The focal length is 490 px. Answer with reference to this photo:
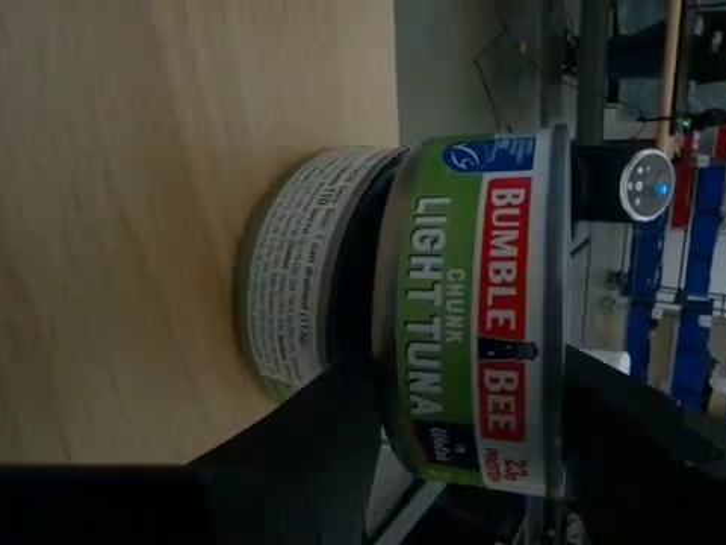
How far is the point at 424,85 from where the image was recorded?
1870 mm

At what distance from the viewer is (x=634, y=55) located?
6.859 feet

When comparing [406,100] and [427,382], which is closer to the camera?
[427,382]

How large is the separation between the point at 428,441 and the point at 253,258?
60mm

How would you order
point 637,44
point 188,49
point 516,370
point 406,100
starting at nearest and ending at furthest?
point 516,370 → point 188,49 → point 406,100 → point 637,44

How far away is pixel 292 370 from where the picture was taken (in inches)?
4.71

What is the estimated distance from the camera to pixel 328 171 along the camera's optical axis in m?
0.121

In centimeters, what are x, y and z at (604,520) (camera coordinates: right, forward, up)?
(3.8, 7.4, -3.9)

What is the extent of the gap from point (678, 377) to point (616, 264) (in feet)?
4.122

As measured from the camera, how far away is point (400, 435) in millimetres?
98

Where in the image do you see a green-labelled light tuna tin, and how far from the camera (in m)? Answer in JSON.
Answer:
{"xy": [478, 309], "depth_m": 0.086}

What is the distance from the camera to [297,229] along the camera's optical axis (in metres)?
0.115

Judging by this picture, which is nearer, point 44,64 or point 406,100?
point 44,64

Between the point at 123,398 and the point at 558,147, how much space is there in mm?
104

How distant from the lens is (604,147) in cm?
74.9

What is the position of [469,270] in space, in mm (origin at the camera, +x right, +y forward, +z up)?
(19, 87, 0)

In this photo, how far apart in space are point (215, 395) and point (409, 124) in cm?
182.7

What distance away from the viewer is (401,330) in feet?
0.301
